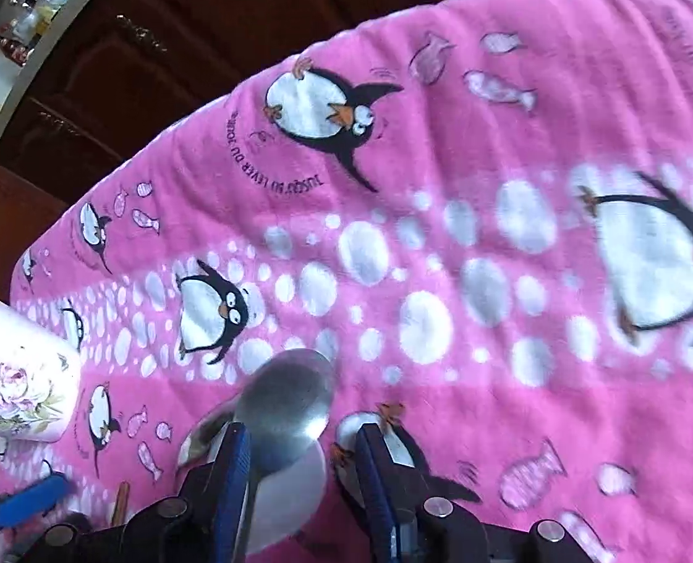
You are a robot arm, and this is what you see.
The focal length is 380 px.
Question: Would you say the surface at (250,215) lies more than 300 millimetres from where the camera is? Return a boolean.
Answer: false

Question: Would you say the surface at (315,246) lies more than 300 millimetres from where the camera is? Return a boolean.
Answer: false

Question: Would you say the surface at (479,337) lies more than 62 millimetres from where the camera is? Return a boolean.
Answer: true

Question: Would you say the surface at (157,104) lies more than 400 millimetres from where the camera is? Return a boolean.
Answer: true

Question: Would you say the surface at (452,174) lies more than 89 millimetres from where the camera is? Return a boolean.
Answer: true

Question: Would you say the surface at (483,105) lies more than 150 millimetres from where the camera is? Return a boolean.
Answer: false

